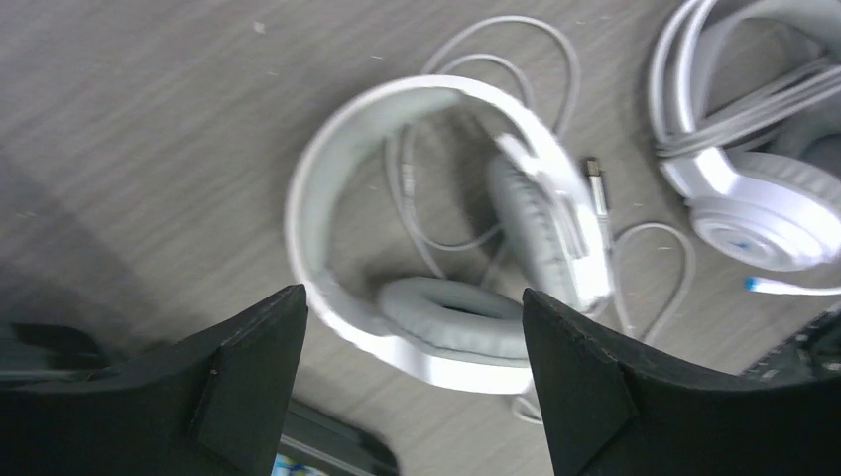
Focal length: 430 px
Prompt: Drawing a vertical divider line midway between the large white-and-grey headphones seen at (763, 195) and the white headset seen at (439, 327), which side of it is the white headset seen at (439, 327) on, right or left?
A: left B: right
Response: A

Prompt: If I crop a thin strip at a time from the left side, which of the white headset seen at (439, 327) or the large white-and-grey headphones seen at (763, 195) stays in the picture longer?
A: the white headset B: the large white-and-grey headphones
Response: B

